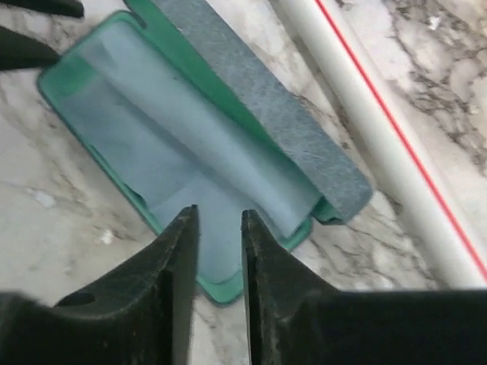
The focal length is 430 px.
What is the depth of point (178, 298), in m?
0.09
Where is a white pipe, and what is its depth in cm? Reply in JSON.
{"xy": [460, 256], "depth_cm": 20.2}
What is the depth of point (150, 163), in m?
0.23
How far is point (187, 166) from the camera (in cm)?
22.6
